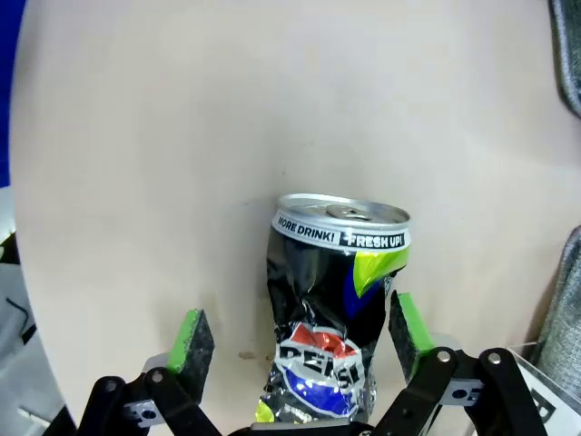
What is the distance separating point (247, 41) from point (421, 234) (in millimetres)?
127

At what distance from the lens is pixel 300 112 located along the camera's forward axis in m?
0.15

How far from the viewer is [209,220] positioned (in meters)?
0.16

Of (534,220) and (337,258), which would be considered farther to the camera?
(534,220)

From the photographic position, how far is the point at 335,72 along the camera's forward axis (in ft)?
0.46

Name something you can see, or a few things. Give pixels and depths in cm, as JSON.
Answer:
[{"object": "dark can", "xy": [336, 301], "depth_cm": 11.1}]

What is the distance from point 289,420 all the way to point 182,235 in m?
0.10

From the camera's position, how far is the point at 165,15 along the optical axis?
136 mm

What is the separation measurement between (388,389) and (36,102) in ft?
0.93

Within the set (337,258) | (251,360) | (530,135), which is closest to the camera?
(337,258)

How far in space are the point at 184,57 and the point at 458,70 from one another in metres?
0.14

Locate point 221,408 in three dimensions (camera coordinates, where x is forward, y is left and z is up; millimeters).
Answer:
(191, 46, -123)

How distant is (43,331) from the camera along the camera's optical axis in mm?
188

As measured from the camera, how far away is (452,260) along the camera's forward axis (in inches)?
6.25

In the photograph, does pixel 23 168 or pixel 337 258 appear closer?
pixel 337 258

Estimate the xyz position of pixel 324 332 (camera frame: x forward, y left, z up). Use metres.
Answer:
(0.117, -0.012, -0.041)

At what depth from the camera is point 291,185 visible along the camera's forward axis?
15.4 centimetres

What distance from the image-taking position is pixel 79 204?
162mm
